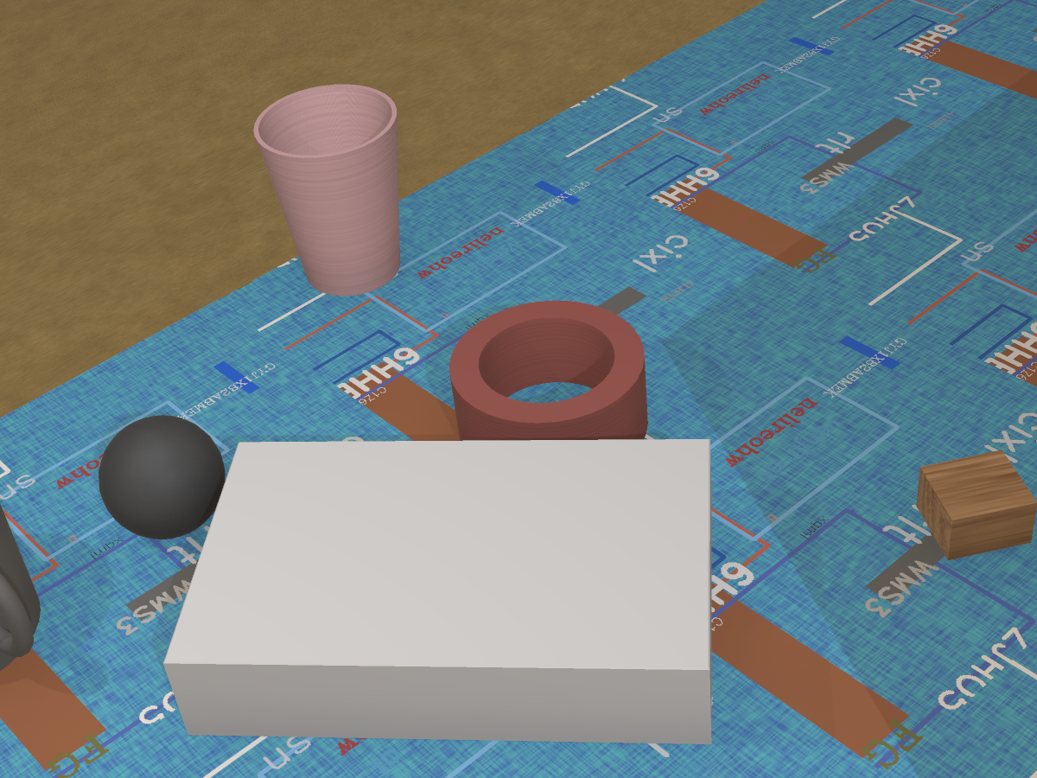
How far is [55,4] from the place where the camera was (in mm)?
3577

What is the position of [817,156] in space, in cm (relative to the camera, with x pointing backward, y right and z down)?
(-111.3, 20.8, -16.1)

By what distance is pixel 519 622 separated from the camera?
732 mm

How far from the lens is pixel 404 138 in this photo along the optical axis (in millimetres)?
2983

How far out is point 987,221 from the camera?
1.035 meters

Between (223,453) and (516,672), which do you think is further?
(223,453)

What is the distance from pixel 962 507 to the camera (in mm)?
799

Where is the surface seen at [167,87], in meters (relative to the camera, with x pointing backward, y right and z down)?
(-3.224, -0.707, -0.606)

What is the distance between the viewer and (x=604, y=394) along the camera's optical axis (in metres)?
0.861

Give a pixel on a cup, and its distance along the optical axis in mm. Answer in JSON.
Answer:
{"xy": [337, 188], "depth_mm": 972}

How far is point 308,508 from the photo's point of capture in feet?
2.639

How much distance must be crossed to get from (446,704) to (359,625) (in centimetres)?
5.4

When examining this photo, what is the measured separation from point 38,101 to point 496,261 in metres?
2.429

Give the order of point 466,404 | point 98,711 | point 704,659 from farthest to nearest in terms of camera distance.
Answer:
1. point 466,404
2. point 98,711
3. point 704,659

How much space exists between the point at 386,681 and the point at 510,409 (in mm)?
187

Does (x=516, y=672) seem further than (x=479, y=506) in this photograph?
No

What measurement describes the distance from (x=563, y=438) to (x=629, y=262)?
217 millimetres

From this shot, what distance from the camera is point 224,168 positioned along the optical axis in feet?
9.710
